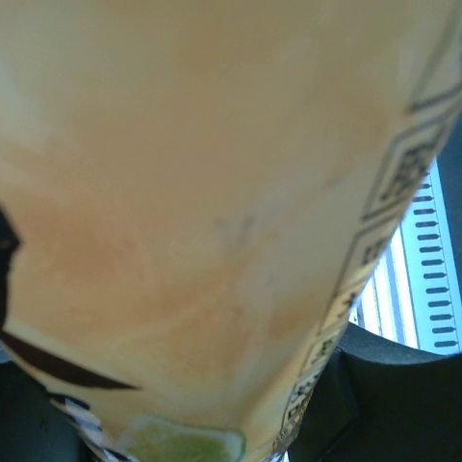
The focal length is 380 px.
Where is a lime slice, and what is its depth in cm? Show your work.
Location: (153, 438)
Endpoints: (120, 438), (244, 438)
Apparent size = 244 - 120 = 124 px
True size ≈ 2.5 cm
Depth = focal length * true size / apparent size = 380 * 2.5 / 124 = 7.7 cm
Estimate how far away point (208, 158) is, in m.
0.042
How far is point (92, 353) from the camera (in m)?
0.058
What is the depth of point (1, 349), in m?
0.070
